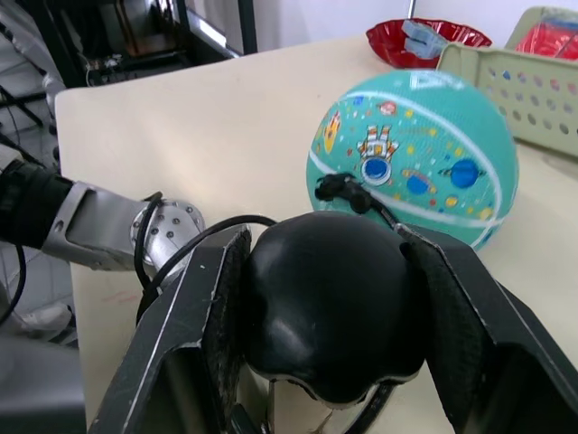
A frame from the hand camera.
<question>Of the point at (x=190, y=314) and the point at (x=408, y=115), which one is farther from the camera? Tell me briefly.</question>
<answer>Looks like the point at (x=408, y=115).</answer>
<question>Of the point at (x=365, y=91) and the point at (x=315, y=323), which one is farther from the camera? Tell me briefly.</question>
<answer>Looks like the point at (x=365, y=91).</answer>
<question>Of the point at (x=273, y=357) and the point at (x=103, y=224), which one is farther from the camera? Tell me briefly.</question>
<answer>Looks like the point at (x=103, y=224).</answer>
